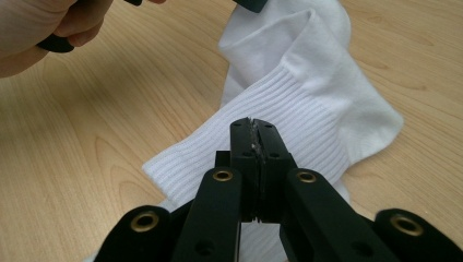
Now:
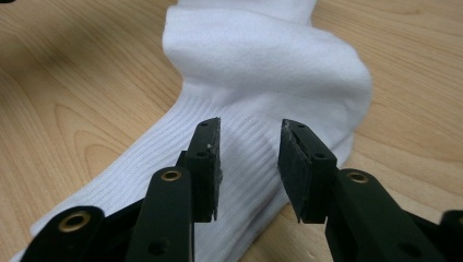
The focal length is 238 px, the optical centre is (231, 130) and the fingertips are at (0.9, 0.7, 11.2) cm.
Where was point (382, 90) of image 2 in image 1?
[383, 163]
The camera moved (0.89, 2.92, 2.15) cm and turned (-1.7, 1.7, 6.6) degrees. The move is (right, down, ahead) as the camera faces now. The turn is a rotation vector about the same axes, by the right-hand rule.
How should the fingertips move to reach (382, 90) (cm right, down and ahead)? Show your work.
Same point in image 1: (383, 163)
Lens distortion: small
With the camera's turn undone = (383, 163) rotated by (1.7, -1.7, -6.6) degrees = (375, 138)
Parallax in y = 138 − 90 = 48 px
Pixels from centre = 138 − 130 = 8 px
Depth = (focal length × move down − pixels from centre × move ahead) ÷ parallax = (238 × 2.92 − 8 × 2.15) ÷ 48 = (694.96 − 17.2) ÷ 48 = 677.76 ÷ 48 = 14.1 cm
Right of the camera ≈ 9.1 cm
Down from the camera ≈ -2.4 cm
From the fingertips = (right, down, depth) − fingertips = (9.1, -2.4, 14.1) − (0.9, 0.7, 11.2) = (8.2, -3.1, 2.9) cm
Would the fingertips close on that exact spot? no
